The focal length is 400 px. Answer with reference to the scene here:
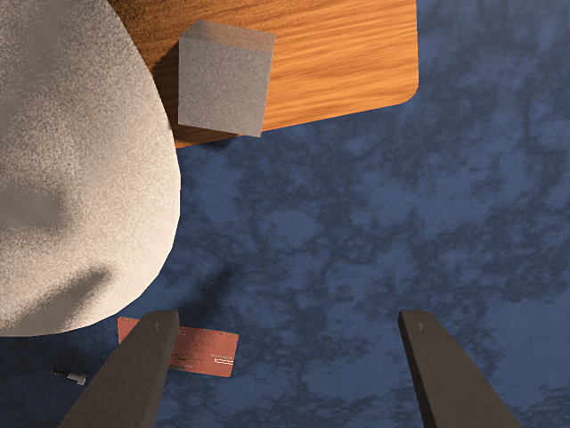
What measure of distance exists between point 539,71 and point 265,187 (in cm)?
13.9

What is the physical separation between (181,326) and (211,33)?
0.204 m

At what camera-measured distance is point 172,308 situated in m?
0.277

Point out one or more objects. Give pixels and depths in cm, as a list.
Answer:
- cube (224,77): 15.1 cm
- bolt (71,375): 31.5 cm
- card (195,349): 30.0 cm

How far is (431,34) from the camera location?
17.2cm

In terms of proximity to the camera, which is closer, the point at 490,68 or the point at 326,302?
the point at 490,68

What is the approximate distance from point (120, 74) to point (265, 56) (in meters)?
0.065

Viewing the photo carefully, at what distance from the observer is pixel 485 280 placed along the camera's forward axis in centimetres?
25.3

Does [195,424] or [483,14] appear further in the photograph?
[195,424]

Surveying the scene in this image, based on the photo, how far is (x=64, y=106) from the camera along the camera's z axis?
0.189m

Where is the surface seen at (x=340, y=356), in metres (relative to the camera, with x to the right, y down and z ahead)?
(0.042, 0.106, 0.302)

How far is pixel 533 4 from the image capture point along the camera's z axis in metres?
0.165

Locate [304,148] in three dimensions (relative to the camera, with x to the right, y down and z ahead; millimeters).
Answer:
(10, -33, 204)

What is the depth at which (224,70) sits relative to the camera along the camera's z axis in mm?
150

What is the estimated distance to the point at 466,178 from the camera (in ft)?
0.695

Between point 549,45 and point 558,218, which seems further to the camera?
point 558,218

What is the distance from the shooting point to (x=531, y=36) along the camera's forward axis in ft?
0.562

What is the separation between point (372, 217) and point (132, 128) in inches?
5.26
